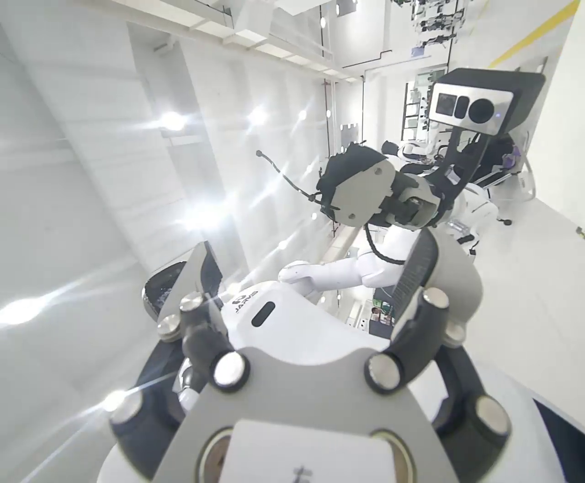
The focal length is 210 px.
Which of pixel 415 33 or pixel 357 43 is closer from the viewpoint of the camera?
pixel 415 33

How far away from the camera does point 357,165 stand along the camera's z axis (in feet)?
0.479

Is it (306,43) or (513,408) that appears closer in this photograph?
(513,408)

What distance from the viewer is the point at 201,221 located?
4.854 metres

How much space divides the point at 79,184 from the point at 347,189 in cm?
525.1

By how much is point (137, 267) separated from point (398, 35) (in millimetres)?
9234

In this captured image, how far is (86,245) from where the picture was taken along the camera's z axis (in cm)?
361.2

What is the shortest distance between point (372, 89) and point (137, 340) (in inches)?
377.87

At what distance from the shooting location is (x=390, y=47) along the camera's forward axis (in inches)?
251.45

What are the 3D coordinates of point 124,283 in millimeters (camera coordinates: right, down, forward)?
(-3688, 1138, 4039)

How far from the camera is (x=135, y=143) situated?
3.850m

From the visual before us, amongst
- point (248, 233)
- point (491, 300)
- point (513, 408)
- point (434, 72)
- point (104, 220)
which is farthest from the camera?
point (434, 72)

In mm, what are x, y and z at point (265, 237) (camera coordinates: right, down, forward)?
(-1285, 322, 5861)

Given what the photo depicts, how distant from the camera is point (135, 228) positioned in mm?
4011

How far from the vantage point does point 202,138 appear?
4.571 metres

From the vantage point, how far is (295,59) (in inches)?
223.59

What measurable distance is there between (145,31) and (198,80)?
39.37 inches

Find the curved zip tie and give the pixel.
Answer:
[283, 176]
